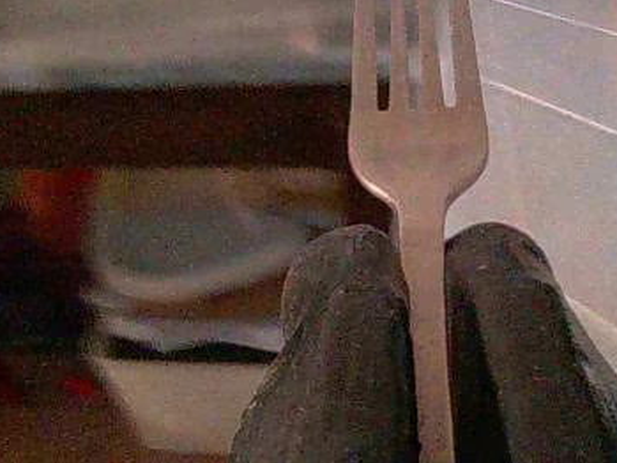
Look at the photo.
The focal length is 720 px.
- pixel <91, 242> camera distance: 95 centimeters.
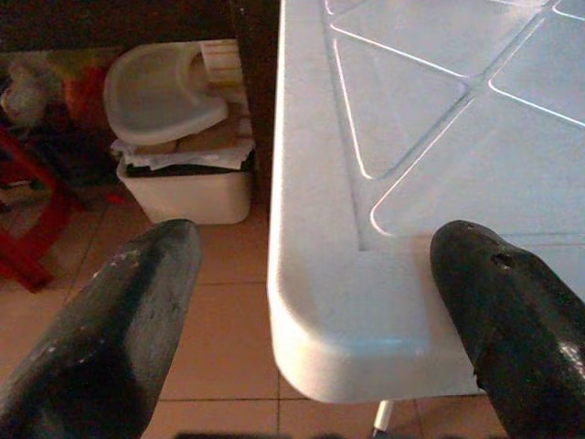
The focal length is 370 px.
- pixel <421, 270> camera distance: 10 centimeters.
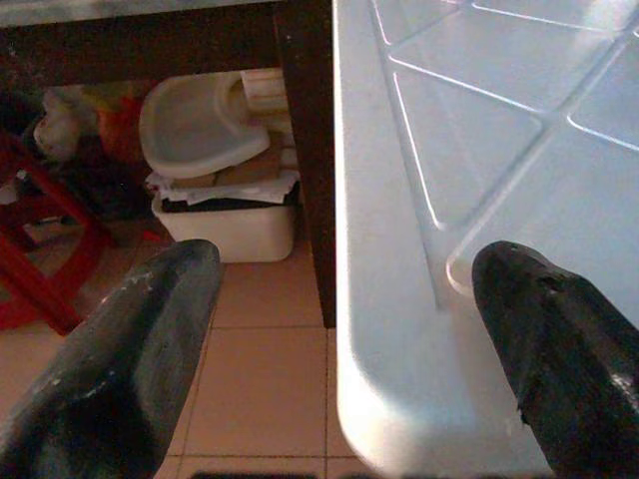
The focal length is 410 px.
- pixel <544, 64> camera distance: 21 centimeters.
